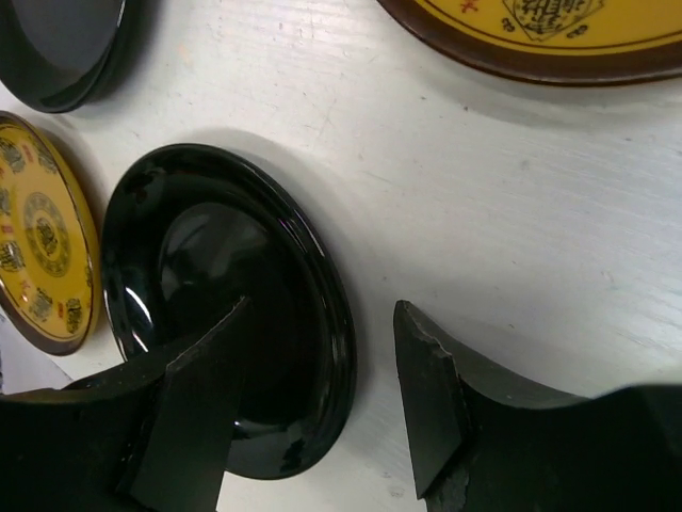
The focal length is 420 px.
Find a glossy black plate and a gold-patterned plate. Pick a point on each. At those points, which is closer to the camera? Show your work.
Glossy black plate: at (203, 232), depth ≈ 18.5 cm
Gold-patterned plate: at (50, 290), depth ≈ 28.1 cm
Compare the depths: 18.5 < 28.1
Answer: glossy black plate
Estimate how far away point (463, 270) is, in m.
0.135
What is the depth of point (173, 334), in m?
0.214
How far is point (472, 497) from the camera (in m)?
0.070
